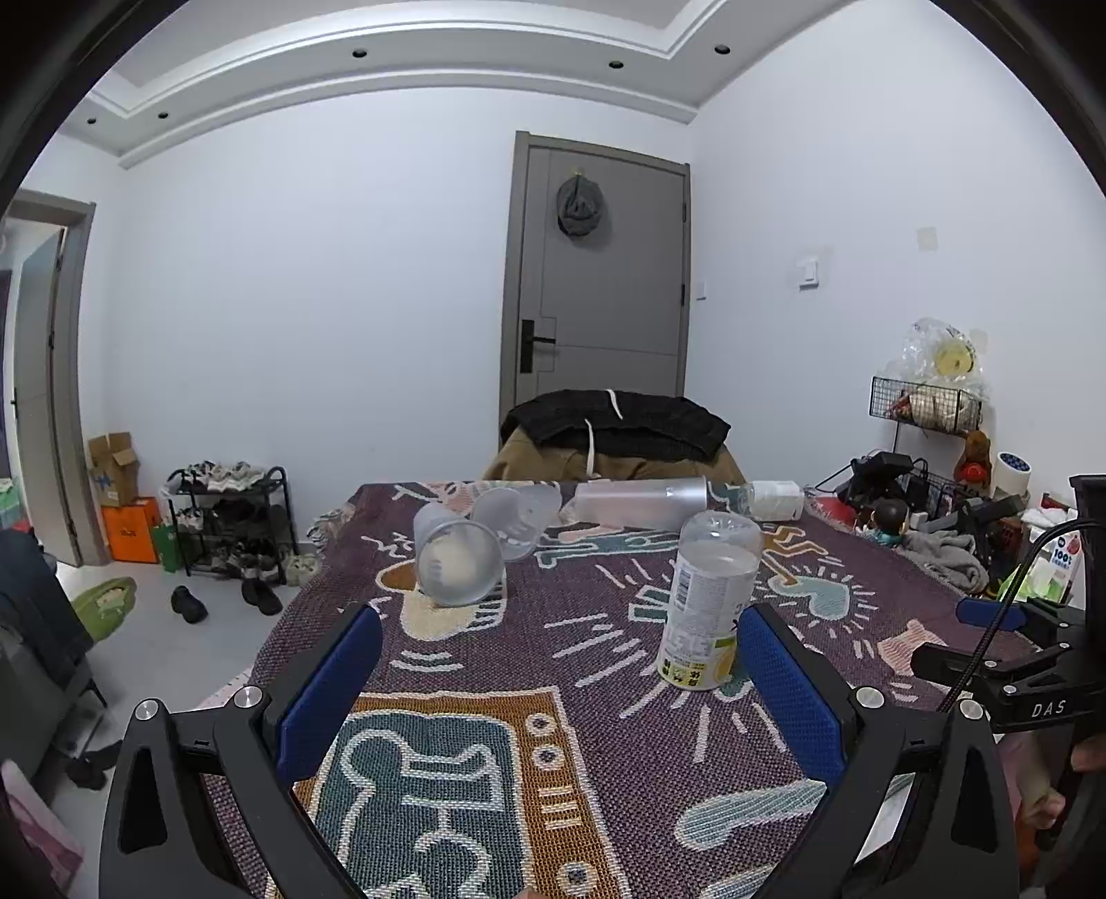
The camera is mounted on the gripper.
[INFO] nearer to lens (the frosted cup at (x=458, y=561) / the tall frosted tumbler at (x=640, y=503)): The frosted cup
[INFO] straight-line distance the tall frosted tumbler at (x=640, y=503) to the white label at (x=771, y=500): 9.0 in
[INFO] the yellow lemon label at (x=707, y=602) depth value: 10.6 in
